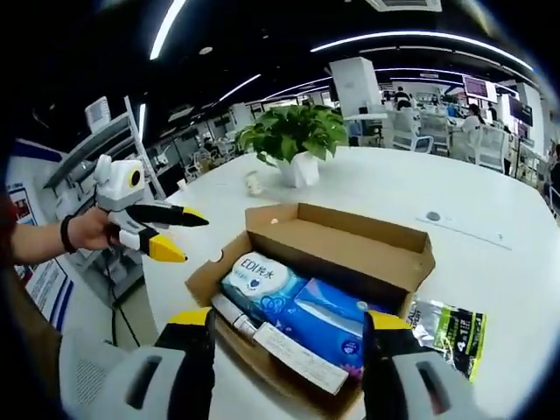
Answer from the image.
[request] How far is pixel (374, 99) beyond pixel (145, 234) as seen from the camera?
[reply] I'd say 357 cm.
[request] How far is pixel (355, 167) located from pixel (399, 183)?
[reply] I'd say 23 cm.
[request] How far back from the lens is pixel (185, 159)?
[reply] Maybe 517 cm.
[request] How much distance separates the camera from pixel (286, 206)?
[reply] Roughly 42 cm from the viewpoint.
